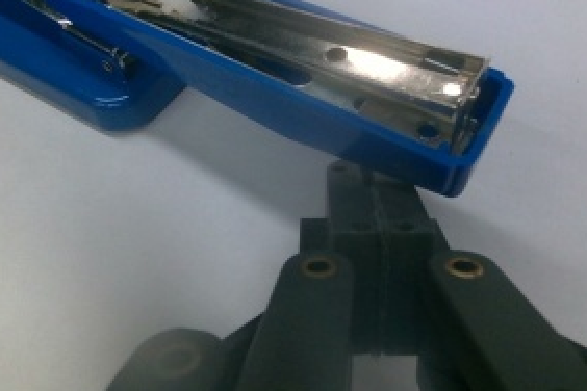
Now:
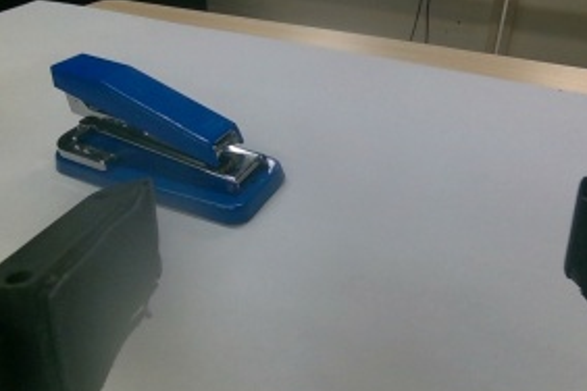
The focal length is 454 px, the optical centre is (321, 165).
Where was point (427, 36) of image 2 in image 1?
out of view
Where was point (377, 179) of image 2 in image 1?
hidden
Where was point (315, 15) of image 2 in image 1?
out of view
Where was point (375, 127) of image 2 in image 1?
out of view
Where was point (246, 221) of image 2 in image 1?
[138, 128]
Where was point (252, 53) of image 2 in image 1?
out of view
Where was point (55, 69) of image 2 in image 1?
out of view
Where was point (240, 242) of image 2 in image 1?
[120, 166]
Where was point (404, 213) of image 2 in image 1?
hidden
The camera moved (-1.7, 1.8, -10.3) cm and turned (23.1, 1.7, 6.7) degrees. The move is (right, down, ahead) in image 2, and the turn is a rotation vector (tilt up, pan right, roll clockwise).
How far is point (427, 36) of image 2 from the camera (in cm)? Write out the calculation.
Same point in image 1: out of view, so can't triangulate
Depth by eye ≈ 145.6 cm
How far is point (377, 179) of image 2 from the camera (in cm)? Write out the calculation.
Same point in image 1: hidden, so can't triangulate
Depth by eye ≈ 24.9 cm
